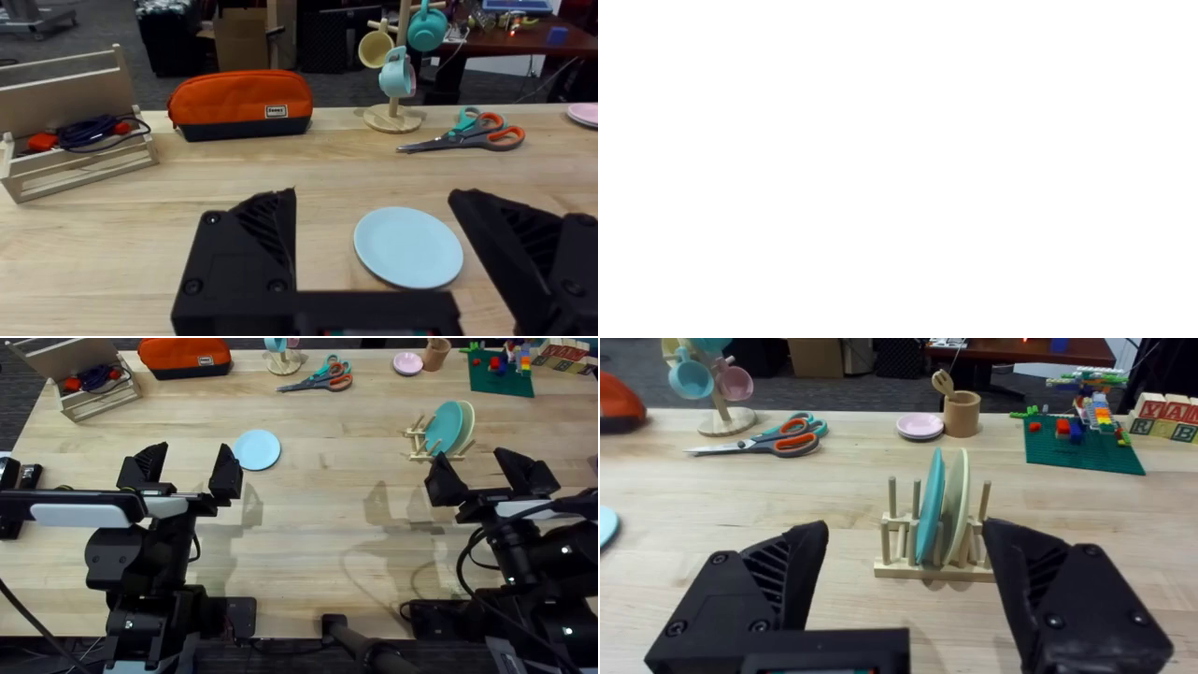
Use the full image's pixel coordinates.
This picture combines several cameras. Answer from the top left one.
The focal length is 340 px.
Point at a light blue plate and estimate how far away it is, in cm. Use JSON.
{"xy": [409, 246], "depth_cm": 37.4}
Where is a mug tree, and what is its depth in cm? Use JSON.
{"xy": [393, 109], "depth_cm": 59.5}
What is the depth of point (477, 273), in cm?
34.9
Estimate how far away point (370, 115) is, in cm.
61.7
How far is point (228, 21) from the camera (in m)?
2.859
